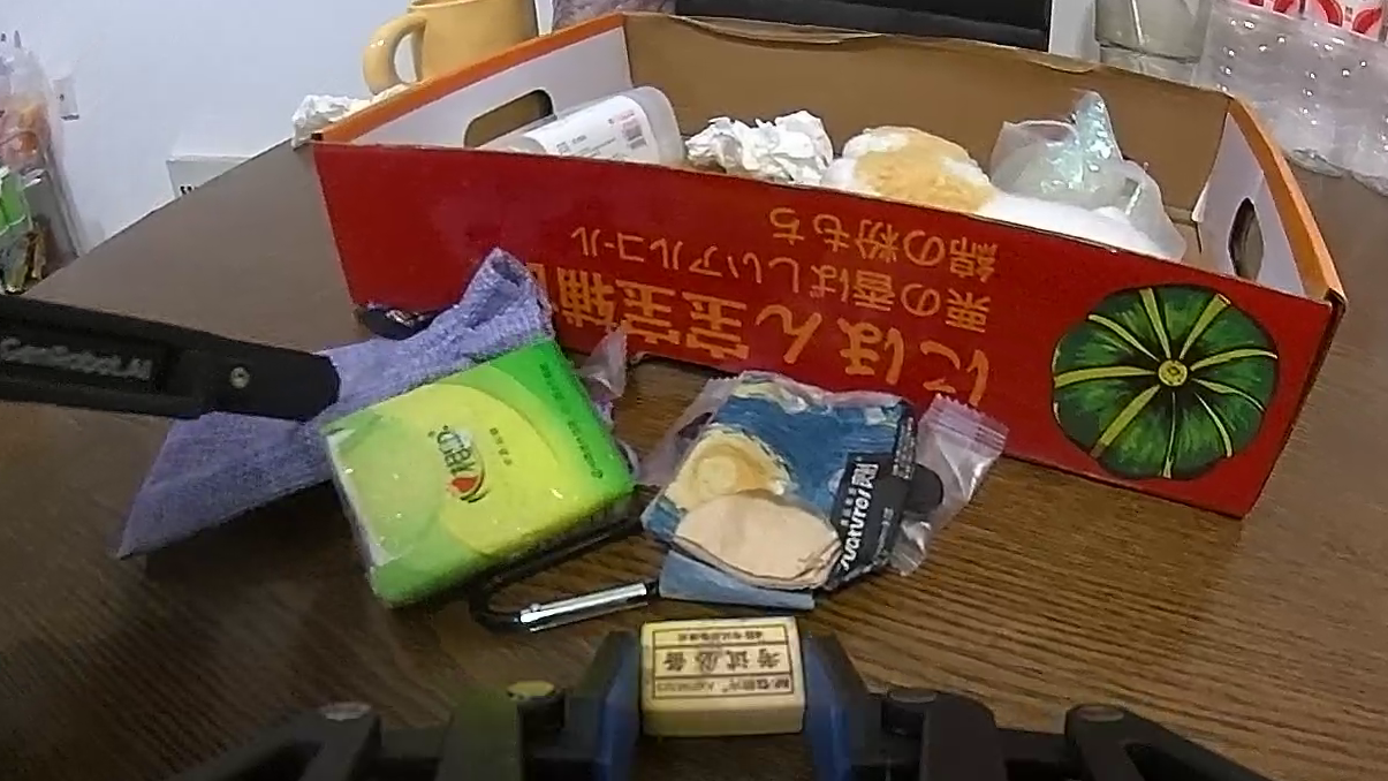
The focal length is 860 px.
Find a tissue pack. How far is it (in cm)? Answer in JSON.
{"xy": [461, 472], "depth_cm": 19.3}
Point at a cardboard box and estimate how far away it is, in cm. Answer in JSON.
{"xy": [1125, 368], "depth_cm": 19.9}
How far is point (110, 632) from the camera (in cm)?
18.7
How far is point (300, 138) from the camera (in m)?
0.51
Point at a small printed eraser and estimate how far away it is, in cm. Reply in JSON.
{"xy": [710, 675], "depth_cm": 15.0}
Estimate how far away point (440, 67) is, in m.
0.55
